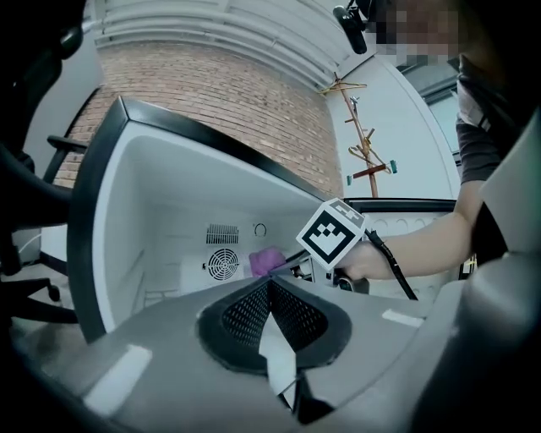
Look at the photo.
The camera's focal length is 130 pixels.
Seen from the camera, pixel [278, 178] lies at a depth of sixteen centimetres.
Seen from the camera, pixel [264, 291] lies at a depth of nine centimetres.
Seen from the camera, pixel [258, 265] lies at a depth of twenty-eight centimetres.
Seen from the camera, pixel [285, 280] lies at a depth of ten centimetres.
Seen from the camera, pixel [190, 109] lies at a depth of sixty-six centimetres.
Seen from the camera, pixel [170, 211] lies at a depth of twenty-three centimetres.
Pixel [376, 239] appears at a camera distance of fourteen centimetres.
